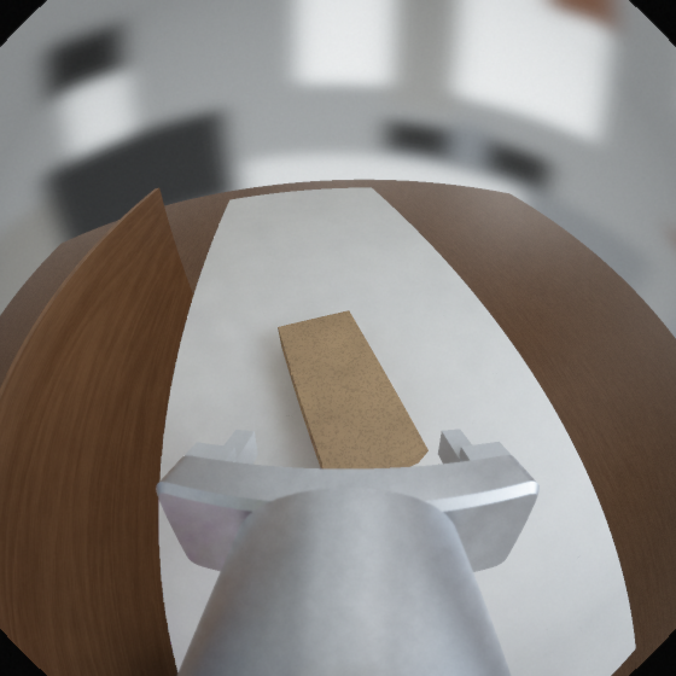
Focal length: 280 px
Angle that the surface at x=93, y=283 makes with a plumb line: 0°
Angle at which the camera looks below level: 47°
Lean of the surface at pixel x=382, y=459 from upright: 90°
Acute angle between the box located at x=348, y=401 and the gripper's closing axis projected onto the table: 69°
